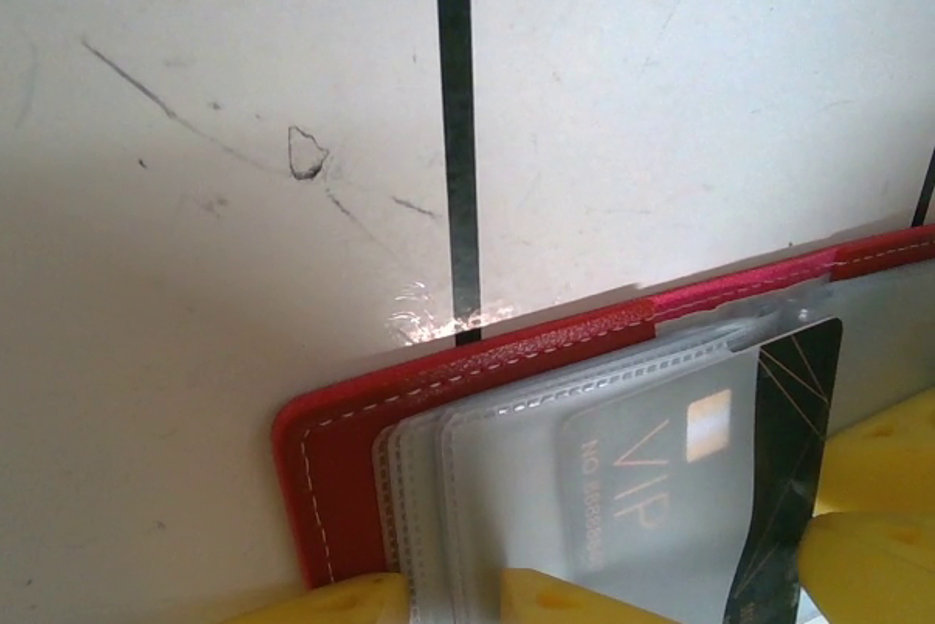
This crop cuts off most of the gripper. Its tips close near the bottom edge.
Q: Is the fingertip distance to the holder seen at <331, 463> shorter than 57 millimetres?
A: Yep.
